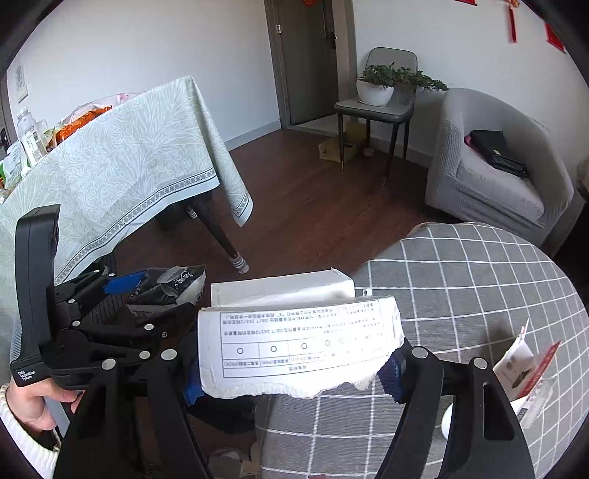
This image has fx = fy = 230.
1. Measure how far the spot at (316, 387) and the spot at (245, 162) are from each other. Measure in m.
1.725
2. How far is the torn white cardboard box @ (295, 339) from me, looking through this camera? Measure in m.
0.071
3. Figure out whether the round grey checked table @ (479, 295) or the spot at (359, 80) is nearer the camera.
round grey checked table @ (479, 295)
4. Less than 0.056 meters between the lens and the spot at (375, 340)? True or false?
false
5. Ranking the spot at (408, 73) and the spot at (377, 381) by distance from the camera, which comes out farther?
spot at (408, 73)
6. Of the two, the spot at (245, 162) and the spot at (432, 325), which one is farther back?
spot at (245, 162)
7. From this vantage point, how far off is the spot at (316, 387)? Measure in m.
0.066
